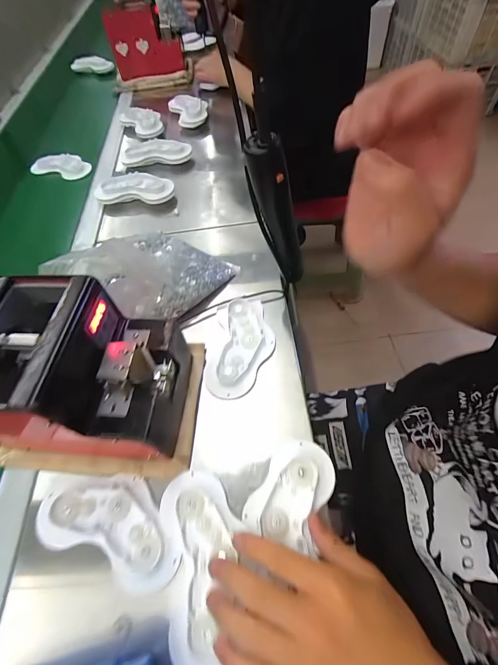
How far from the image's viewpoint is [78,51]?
104.7 centimetres

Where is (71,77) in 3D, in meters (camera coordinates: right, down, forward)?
(-0.601, -0.866, 1.064)

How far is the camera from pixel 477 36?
1.755m

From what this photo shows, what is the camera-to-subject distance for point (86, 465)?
0.329m

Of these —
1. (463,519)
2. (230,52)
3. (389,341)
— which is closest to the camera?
(463,519)

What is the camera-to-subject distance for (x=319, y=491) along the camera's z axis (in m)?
0.298

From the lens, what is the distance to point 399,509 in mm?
374

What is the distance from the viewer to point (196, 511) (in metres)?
0.299

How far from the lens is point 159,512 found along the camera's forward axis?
29.7 cm

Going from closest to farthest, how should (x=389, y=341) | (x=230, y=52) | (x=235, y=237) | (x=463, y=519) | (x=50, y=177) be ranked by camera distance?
(x=463, y=519) → (x=235, y=237) → (x=50, y=177) → (x=230, y=52) → (x=389, y=341)

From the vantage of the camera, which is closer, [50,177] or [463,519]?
[463,519]

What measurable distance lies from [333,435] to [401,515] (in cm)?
12.0

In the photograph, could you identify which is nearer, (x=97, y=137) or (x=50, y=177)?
(x=50, y=177)

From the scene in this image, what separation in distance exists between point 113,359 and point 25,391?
73 mm

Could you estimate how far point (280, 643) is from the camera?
0.217 metres

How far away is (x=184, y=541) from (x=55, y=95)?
1471 mm

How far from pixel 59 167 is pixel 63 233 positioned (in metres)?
0.147

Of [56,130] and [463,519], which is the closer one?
[463,519]

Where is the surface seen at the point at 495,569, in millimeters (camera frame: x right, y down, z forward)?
(212, 204, 271)

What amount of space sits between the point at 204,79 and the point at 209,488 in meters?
0.994

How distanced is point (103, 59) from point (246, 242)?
1040 mm

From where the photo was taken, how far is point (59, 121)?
1.203m

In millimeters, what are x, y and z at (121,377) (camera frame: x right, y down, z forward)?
(-110, 38, 270)
